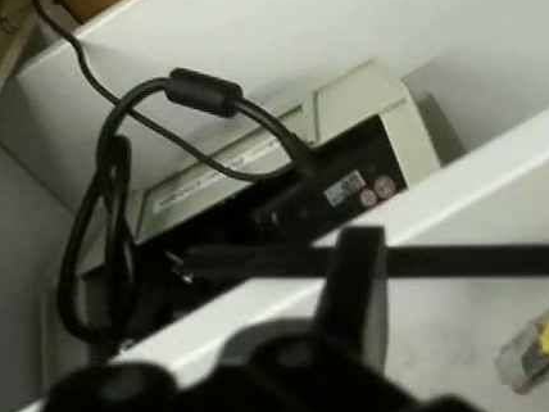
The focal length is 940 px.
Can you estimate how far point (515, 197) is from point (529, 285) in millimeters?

25 mm

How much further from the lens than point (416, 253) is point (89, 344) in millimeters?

265 mm

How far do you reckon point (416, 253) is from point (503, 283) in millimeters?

24 mm

